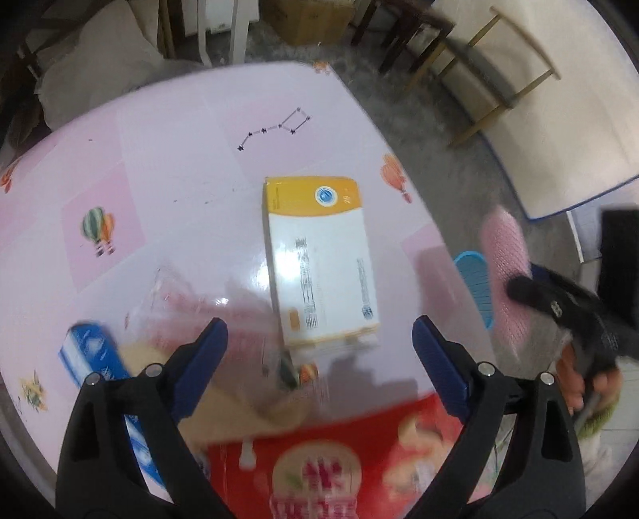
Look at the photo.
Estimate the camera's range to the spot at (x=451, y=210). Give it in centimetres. About 88.3cm.
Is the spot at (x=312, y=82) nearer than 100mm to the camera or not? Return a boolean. False
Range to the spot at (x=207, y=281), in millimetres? I'd estimate 158mm.
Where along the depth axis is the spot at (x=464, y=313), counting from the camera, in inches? 8.5in from the camera.
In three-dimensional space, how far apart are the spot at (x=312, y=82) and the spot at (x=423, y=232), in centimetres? Somewhere around 20.1cm.
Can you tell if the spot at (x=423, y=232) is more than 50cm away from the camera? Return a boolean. False
